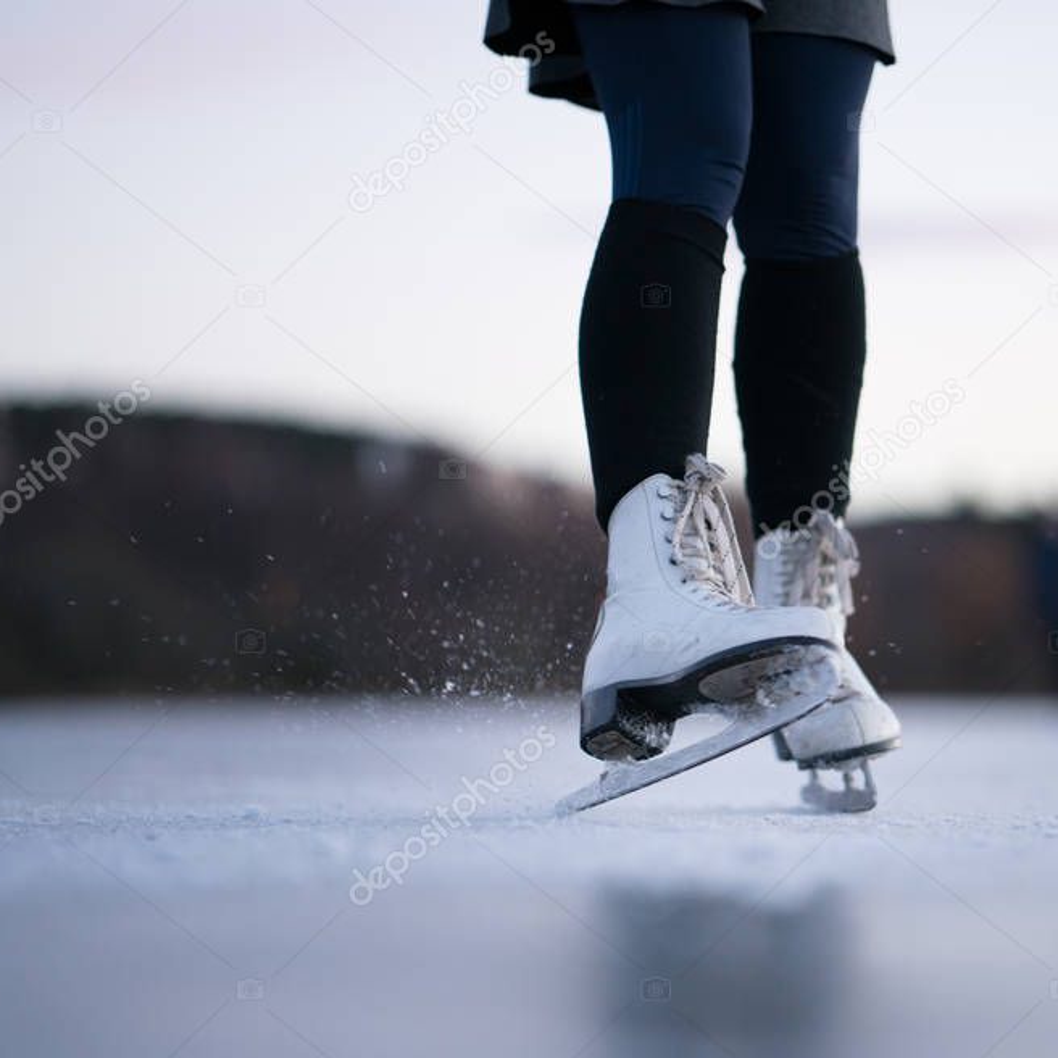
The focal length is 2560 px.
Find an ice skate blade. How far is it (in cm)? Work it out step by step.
Pixel: (734, 736)
Edge pixels: (560, 815), (836, 670)
Span in pixels = √((836 − 560)² + (815 − 670)²) = 312 px
Real span ≈ 24.3 cm
Distance = focal length × real span / span in pixels = 2560 × 24.3 / 312 = 199.4 cm
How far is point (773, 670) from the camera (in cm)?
199.9
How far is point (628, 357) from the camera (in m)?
2.11
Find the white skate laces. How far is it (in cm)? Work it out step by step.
Pixel: (708, 536)
Edge pixels: (687, 458), (726, 607)
Span in pixels = √((726 − 687)² + (607 − 458)²) = 154 px
Real span ≈ 12.7 cm
Distance = focal length × real span / span in pixels = 2560 × 12.7 / 154 = 211.1 cm
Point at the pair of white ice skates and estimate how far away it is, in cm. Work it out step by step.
Pixel: (726, 644)
Edge pixels: (610, 523), (874, 803)
Span in pixels = √((874 − 610)² + (803 − 523)²) = 385 px
Real span ≈ 31.0 cm
Distance = focal length × real span / span in pixels = 2560 × 31.0 / 385 = 206.1 cm
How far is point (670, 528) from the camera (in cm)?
208.5
